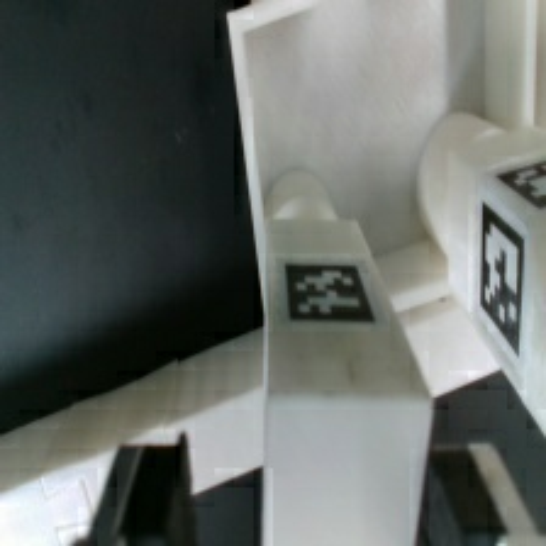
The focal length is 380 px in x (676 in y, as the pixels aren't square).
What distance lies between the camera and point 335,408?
7.4cm

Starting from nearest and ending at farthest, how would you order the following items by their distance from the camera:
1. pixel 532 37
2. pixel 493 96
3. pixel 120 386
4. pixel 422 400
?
pixel 422 400 < pixel 532 37 < pixel 493 96 < pixel 120 386

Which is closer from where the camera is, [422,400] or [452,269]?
[422,400]

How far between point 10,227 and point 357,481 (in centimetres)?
15.9

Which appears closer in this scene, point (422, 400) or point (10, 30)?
point (422, 400)

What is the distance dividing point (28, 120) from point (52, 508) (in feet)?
0.292

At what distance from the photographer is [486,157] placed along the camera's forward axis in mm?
130

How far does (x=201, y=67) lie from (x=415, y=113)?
0.090 metres

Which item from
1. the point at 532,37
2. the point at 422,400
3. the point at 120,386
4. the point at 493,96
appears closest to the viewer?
the point at 422,400

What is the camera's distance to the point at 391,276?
0.533 feet

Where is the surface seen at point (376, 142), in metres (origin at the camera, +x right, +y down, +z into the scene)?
(0.043, -0.030, 0.165)

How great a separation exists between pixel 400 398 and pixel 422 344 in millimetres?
86

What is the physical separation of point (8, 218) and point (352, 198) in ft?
0.483

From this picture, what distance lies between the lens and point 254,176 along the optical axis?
0.141 meters

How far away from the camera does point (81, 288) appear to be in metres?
0.172

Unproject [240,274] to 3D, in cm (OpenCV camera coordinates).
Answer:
(-1.7, 0.2, 17.5)

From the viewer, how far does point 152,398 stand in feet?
0.549

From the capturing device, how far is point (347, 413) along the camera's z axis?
0.075 metres

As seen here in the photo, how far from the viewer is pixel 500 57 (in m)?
0.154

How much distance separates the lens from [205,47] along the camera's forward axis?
6.07 inches

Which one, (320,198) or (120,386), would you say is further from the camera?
(120,386)

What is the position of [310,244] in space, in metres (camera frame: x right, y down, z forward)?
(0.010, -0.004, 0.117)
